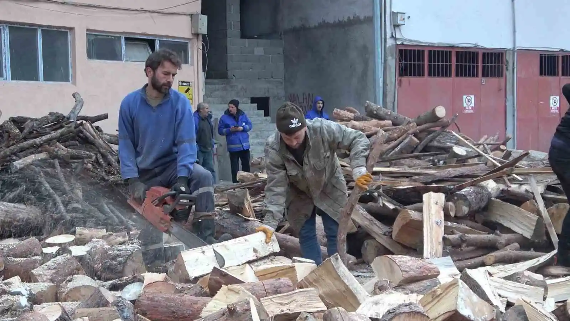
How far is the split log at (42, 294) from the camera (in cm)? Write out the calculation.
Edges: (23, 285), (56, 285)
Real span ≈ 22.7 cm
Span in pixels = 56 − 23 = 33 px
Focal length ≈ 630 px
Distance = focal length × real span / span in pixels = 630 × 22.7 / 33 = 433.4 cm
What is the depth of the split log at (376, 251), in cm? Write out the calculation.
Edges: (363, 260), (387, 248)
Real span ≈ 27.2 cm
Span in pixels = √((387 − 363)² + (260 − 248)²) = 27 px
Distance = focal length × real span / span in pixels = 630 × 27.2 / 27 = 634.7 cm
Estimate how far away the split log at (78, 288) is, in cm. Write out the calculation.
Edges: (59, 287), (98, 286)
Real span ≈ 27.2 cm
Span in pixels = √((98 − 59)² + (287 − 286)²) = 39 px
Distance = focal length × real span / span in pixels = 630 × 27.2 / 39 = 439.4 cm
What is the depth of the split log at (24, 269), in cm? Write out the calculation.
Edges: (4, 263), (42, 263)
Real span ≈ 31.8 cm
Span in pixels = 42 − 4 = 38 px
Distance = focal length × real span / span in pixels = 630 × 31.8 / 38 = 527.2 cm
